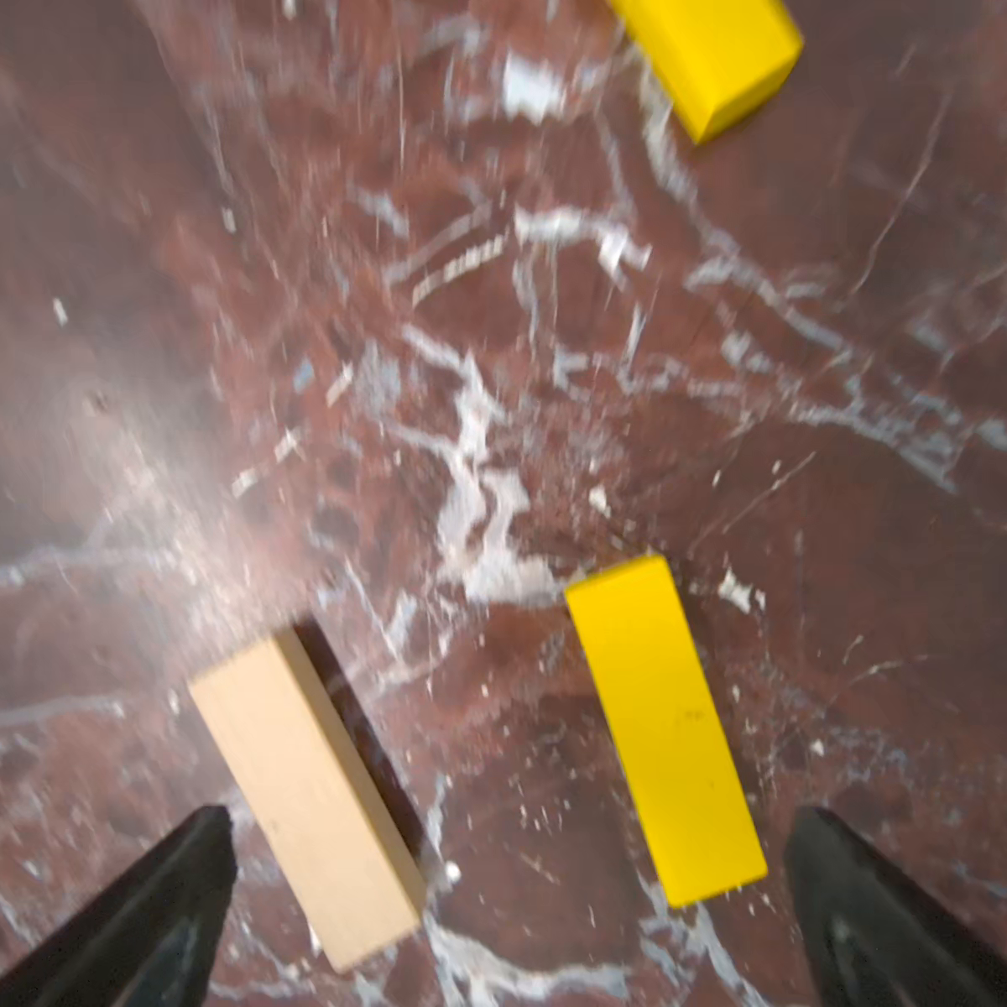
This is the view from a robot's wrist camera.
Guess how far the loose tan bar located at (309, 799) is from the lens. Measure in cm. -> 16.5 cm, roughly.
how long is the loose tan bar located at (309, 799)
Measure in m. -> 0.091 m or so.
